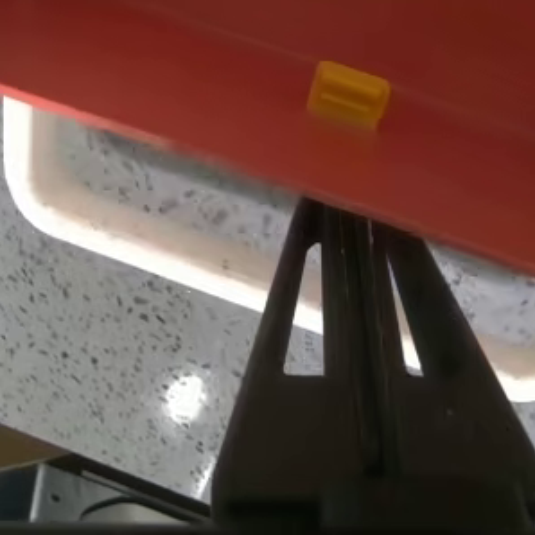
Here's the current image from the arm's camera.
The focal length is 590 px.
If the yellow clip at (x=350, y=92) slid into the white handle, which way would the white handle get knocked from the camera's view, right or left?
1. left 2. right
1
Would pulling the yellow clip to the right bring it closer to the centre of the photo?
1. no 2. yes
1
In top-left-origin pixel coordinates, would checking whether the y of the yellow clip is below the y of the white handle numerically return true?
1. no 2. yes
2
